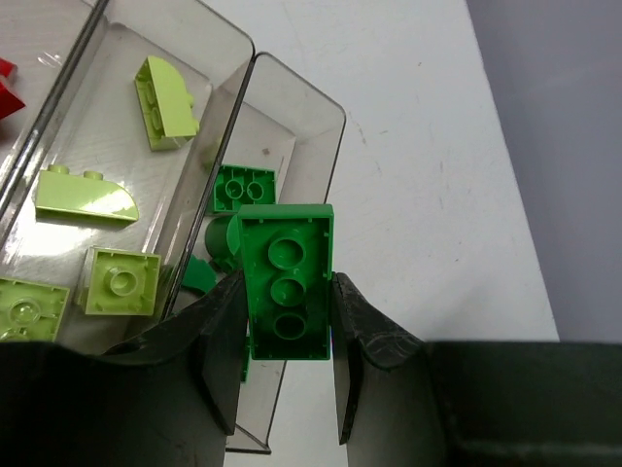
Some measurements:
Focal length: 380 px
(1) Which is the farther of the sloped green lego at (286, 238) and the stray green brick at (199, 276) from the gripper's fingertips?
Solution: stray green brick
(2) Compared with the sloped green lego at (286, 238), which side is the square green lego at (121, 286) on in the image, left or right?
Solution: left
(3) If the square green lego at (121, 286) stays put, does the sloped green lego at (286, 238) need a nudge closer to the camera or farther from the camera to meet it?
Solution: farther
